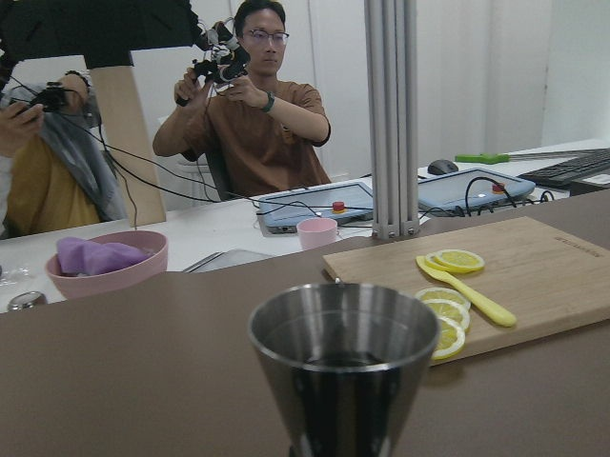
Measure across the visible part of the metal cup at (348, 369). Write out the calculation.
Actual size ≈ 5.8 cm
Edge pixels: (261, 369), (427, 369)
Size in pixels = 427 - 261 = 166 px
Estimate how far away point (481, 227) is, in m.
0.639
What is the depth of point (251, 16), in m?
1.403
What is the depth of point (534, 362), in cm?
39.1
